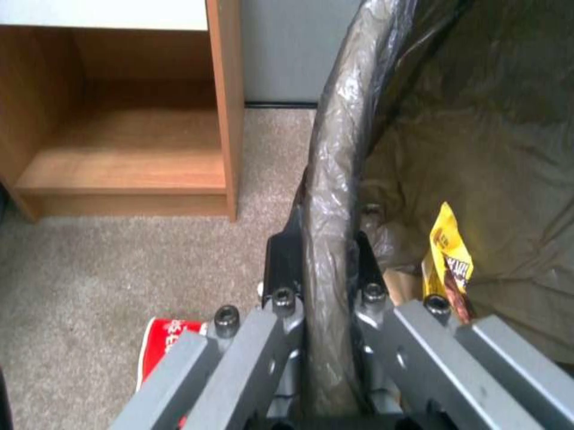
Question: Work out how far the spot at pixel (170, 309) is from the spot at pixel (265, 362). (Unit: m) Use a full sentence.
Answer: Between the spot at pixel (170, 309) and the spot at pixel (265, 362), the distance is 0.438 m.

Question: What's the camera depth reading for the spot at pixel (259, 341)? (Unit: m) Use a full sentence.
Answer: The distance from the camera to the spot at pixel (259, 341) is 0.082 m.

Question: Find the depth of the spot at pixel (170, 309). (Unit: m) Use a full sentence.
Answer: The range from the camera to the spot at pixel (170, 309) is 0.473 m.

